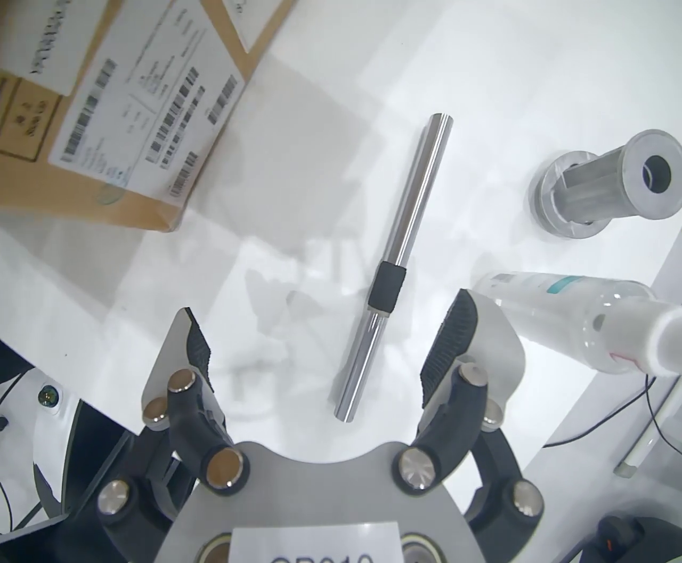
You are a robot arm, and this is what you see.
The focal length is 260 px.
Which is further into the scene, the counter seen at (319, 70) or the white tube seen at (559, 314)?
the counter
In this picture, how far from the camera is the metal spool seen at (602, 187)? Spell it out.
twelve centimetres
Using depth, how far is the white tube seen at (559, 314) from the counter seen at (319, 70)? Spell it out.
twenty-one centimetres
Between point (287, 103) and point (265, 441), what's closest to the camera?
point (287, 103)
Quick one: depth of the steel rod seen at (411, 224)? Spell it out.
eighteen centimetres
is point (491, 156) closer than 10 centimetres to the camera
no
